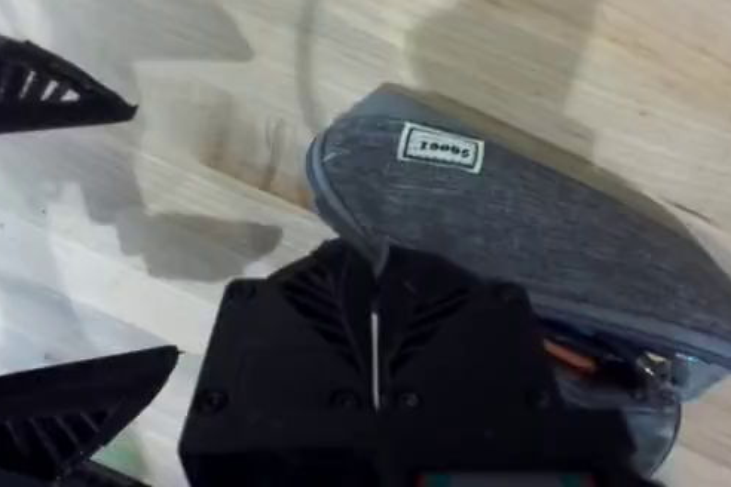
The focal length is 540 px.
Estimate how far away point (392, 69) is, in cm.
27.5
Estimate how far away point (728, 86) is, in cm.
25.2
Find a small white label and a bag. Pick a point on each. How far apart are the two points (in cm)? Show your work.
Small white label: pixel (440, 149), depth ~ 24.1 cm
Bag: pixel (559, 235), depth ~ 22.7 cm
Offset across the image ~ 6.1 cm
Depth offset = 24.1 - 22.7 = 1.4 cm
Total distance = sqrt(offset across the image**2 + depth offset**2) = sqrt(6.1**2 + 1.4**2) = 6.3 cm
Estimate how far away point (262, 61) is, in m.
0.285
